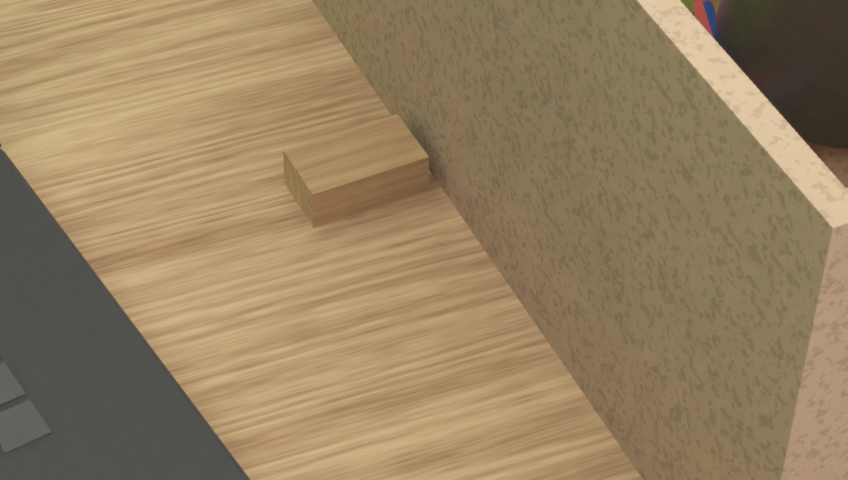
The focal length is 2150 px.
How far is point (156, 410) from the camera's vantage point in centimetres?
68.9

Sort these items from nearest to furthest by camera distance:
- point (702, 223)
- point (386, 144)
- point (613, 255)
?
point (702, 223) < point (613, 255) < point (386, 144)

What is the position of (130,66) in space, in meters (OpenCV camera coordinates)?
(-0.113, -0.067, 0.829)

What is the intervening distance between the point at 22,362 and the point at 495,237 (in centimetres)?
16.7

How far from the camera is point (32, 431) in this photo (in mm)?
681

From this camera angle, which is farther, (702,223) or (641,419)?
(641,419)

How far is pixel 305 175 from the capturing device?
0.76 m

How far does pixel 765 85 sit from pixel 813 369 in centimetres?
22.7

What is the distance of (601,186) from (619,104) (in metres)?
0.04

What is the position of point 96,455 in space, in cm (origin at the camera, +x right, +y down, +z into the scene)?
(-10.3, 6.8, 67.6)

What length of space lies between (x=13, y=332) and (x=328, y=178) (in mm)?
125

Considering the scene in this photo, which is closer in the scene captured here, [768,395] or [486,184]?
[768,395]

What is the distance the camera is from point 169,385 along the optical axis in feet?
2.29

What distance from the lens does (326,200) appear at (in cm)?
76.1

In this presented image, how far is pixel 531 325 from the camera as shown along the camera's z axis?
0.73 m

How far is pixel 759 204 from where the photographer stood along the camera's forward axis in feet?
1.83

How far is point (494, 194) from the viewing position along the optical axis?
2.411 feet

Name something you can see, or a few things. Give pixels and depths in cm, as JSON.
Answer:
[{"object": "block", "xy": [355, 170], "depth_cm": 76.4}]
